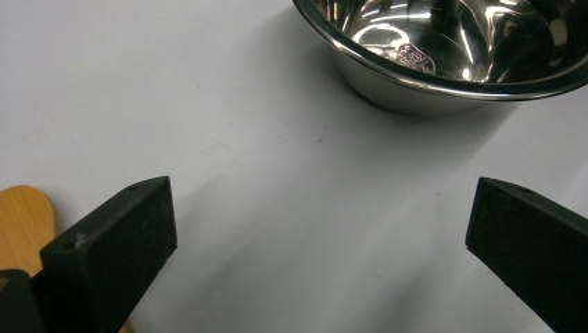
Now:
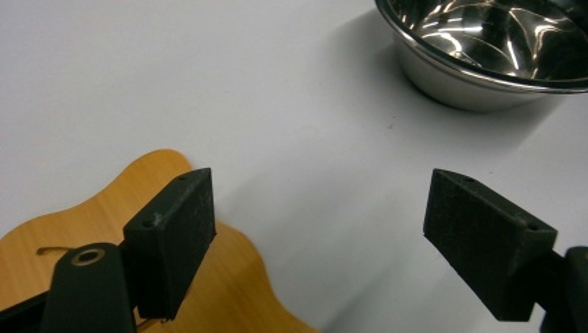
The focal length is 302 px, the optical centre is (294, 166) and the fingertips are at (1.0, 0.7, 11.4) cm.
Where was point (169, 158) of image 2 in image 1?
[24, 199]
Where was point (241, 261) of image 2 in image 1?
out of view
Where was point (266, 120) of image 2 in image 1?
[168, 138]
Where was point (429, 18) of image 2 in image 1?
[367, 6]
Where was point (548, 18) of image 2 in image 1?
[503, 1]
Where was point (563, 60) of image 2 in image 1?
[521, 51]
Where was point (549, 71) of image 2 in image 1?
[506, 67]
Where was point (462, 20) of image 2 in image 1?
[407, 6]
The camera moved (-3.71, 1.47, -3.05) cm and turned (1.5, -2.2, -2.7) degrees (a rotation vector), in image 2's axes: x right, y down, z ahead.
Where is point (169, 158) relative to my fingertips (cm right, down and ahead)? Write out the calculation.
Match in image 1: (24, 199)
Lens distortion: small
Corrected for the turn = (24, 199) rotated by (-1.5, 2.2, 2.7) degrees = (42, 194)
Parallax in x = 42 − 169 = -127 px
Pixels from centre = 42 − 294 = -252 px
Depth = (focal length × move right − pixels from centre × move ahead) ÷ parallax = (302 × (-3.71) − (-252) × (-3.05)) ÷ (-127) = (-1120.42 − 768.6) ÷ (-127) = -1889.02 ÷ (-127) = 14.9 cm
Right of the camera = (x − centre x) × depth ÷ focal length = (169 − 294) × 14.9 ÷ 302 = -6.2 cm
Down from the camera = (y − centre y) × depth ÷ focal length = (158 − 166) × 14.9 ÷ 302 = -0.4 cm
From the fingertips = (right, down, depth) − fingertips = (-6.2, -0.4, 14.9) − (1.0, 0.7, 11.4) = (-7.2, -1.1, 3.5) cm
Between the fingers? no
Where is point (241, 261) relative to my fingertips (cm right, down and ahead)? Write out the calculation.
Match in image 1: out of view, so can't triangulate
Estimated depth ≈ 12.2 cm
Right of the camera = (x − centre x) × depth ÷ focal length = (241 − 294) × 12.2 ÷ 302 = -2.1 cm
Down from the camera = (y − centre y) × depth ÷ focal length = (261 − 166) × 12.2 ÷ 302 = 3.8 cm
From the fingertips = (right, down, depth) − fingertips = (-2.1, 3.8, 12.2) − (1.0, 0.7, 11.4) = (-3.1, 3.1, 0.8) cm
Between the fingers? no
